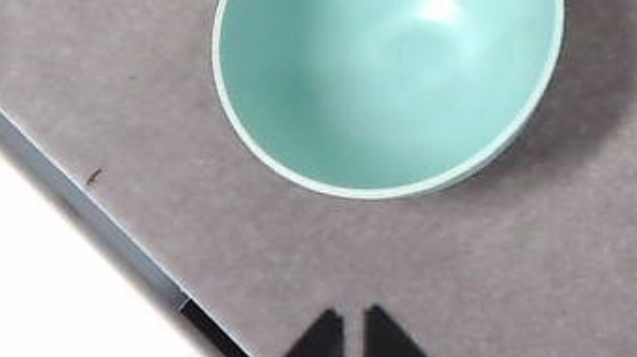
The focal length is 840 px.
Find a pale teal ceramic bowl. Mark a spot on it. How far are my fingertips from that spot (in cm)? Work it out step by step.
Where the fingertips would meet: pixel (356, 336), depth ~ 12.3 cm
Pale teal ceramic bowl: pixel (391, 19), depth ~ 33.6 cm
Forward = object depth - fingertip depth = 33.6 - 12.3 = 21.3 cm
Right of the fingertips ~ 1.6 cm
Down from the fingertips ~ -7.5 cm
Straight-line distance = sqrt(forward**2 + right**2 + down**2) = sqrt(21.3**2 + 1.6**2 + (-7.5)**2) = 22.6 cm
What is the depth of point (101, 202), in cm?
35.2
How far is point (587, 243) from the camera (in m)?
0.29
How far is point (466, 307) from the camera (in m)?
0.30
